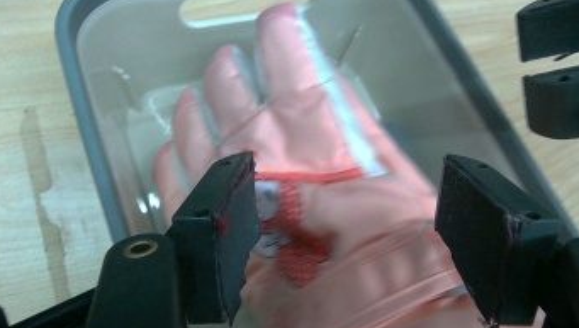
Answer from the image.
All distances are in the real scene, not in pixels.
[request] For the log: distance between point (x=126, y=162) and point (x=518, y=277)?
[reply] approx 20.6 cm
[request] Report the depth value at the glove at (x=311, y=119).
[reply] The glove at (x=311, y=119) sits about 13.8 cm away.
[request] What distance separates point (x=185, y=126) from the glove at (x=311, y=119)?
[reply] 6.7 cm or so.
[request] Looking at this photo, what's the depth of point (x=70, y=179)?
[reply] Maybe 21.6 cm.
[request] How far do you reckon point (x=442, y=58) is from point (x=321, y=199)?
[reply] Straight line: 13.9 cm.
[request] Point (x=34, y=303) is how far from point (x=70, y=179)?
[reply] Roughly 6.6 cm in a straight line.
[request] Please report the distance between the lens and point (x=518, y=277).
[reply] 7.0 cm from the camera.
[request] Which is closest to the camera between point (x=321, y=199) and point (x=126, y=162)?
[reply] Point (x=321, y=199) is the nearer one.
